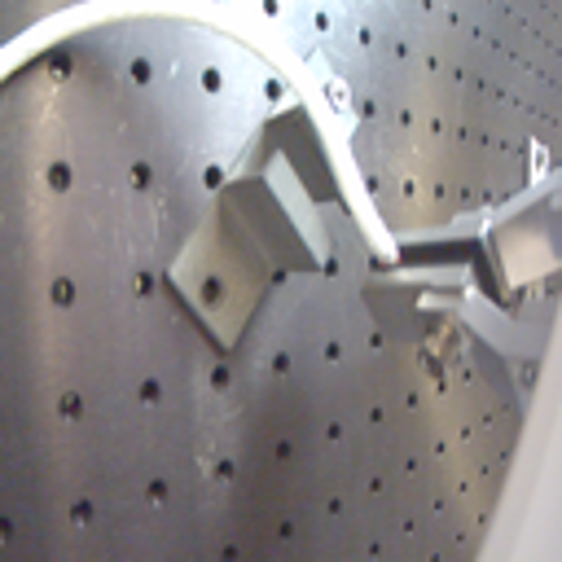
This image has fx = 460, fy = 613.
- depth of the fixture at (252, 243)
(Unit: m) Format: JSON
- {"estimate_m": 0.158}
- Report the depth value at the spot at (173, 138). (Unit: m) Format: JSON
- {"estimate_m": 0.143}
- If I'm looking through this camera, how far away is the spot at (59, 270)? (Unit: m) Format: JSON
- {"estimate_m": 0.122}
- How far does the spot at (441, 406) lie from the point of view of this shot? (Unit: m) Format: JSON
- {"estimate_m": 0.233}
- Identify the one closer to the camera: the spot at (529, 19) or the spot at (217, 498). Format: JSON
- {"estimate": "spot at (217, 498)"}
